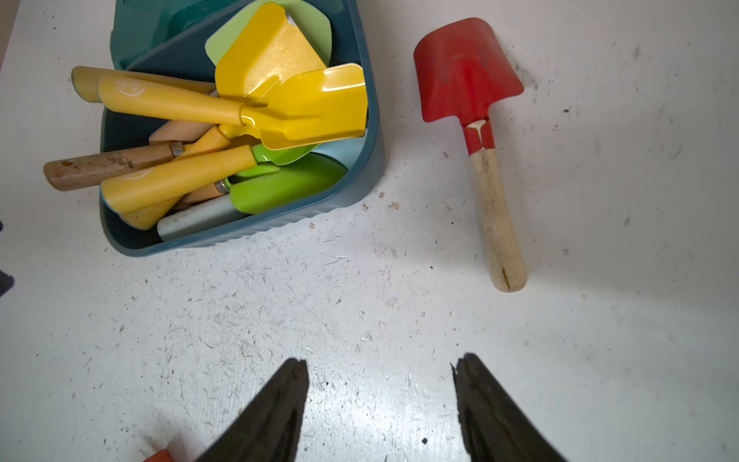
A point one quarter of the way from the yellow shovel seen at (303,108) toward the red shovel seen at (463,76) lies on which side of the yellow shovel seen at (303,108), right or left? right
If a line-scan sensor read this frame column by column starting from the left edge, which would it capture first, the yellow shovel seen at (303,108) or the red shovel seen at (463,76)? the yellow shovel
